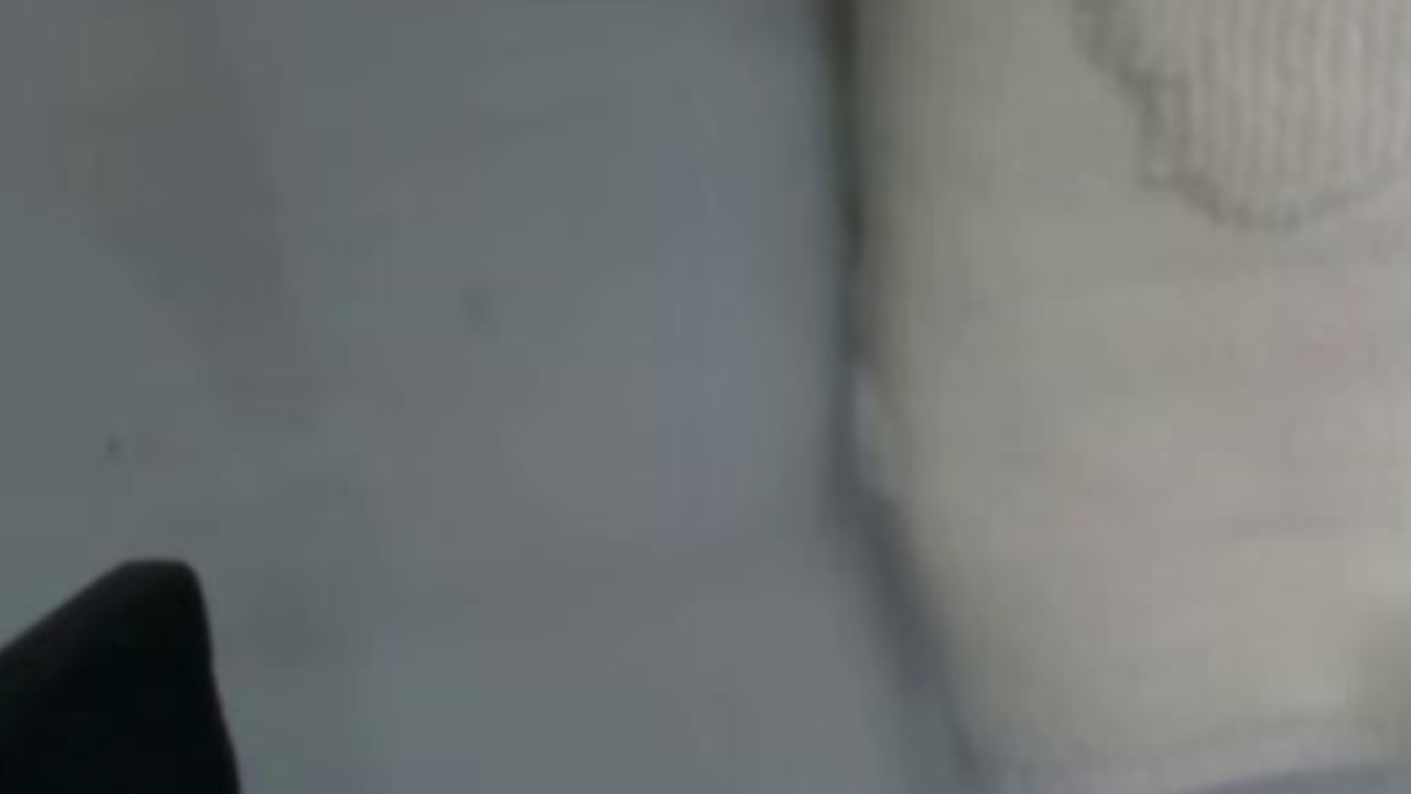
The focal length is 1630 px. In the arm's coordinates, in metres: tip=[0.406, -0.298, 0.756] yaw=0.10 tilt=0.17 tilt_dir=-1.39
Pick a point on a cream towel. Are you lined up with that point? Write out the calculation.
Cream towel: pixel (1260, 177)
Spot straight below the gripper: (878, 454)
Gap right in the picture ≈ 0.028 m
Gap up in the picture ≈ 0.025 m
Picture right, in the arm's axes = (cos(yaw), sin(yaw)) = (cos(0.10), sin(0.10)) = (0.995, 0.100)
Picture up, in the arm's axes = (-sin(yaw), cos(yaw)) = (-0.100, 0.995)
Move = gap right * picture right + gap up * picture up = 0.028 * (0.995, 0.100) + 0.025 * (-0.100, 0.995) = (0.025, 0.028) m
New position = tip + move = (0.406, -0.298) + (0.025, 0.028) = (0.431, -0.270) m
Distance to move = sqrt(0.025^2 + 0.028^2) = 0.038 m
Lined up (within 0.02 m)? 0.038 >= 0.02, so no
